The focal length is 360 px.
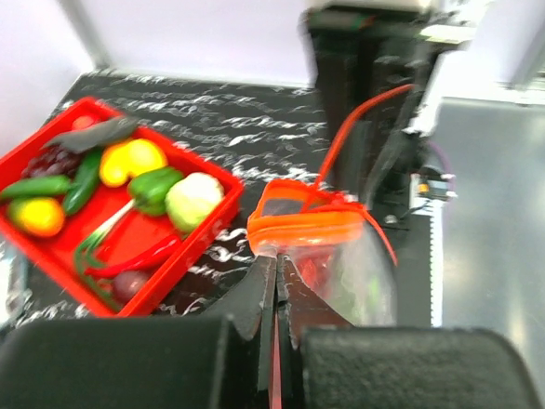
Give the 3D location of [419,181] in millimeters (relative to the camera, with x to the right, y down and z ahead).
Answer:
(271, -42, 659)

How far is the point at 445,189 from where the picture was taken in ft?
2.111

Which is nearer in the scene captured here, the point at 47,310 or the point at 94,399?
the point at 94,399

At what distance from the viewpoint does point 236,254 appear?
0.620 metres

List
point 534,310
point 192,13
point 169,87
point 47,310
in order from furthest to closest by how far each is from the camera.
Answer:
point 169,87, point 192,13, point 47,310, point 534,310

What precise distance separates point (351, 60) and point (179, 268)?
475 millimetres

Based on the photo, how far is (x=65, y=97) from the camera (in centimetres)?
90.8

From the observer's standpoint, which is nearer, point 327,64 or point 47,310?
point 327,64

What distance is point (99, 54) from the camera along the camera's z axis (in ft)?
3.184

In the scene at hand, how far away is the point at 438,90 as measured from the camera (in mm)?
497

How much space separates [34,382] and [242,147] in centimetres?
73.7

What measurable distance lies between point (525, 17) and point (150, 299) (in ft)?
2.762

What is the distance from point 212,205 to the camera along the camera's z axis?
0.588 metres

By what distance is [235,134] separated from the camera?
2.551 feet

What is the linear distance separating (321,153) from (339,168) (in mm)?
508

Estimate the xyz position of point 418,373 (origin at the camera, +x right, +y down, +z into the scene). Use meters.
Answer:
(0.013, 0.015, 0.031)

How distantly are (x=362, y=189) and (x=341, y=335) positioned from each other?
20.3 cm

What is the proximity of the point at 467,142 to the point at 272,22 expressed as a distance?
47.9cm

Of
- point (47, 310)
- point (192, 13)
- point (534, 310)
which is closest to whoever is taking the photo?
point (534, 310)

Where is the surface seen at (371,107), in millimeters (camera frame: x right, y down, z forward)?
(52, -51, 191)

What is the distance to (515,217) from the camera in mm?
603

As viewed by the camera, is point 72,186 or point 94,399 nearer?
point 94,399

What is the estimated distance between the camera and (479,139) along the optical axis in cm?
70.4
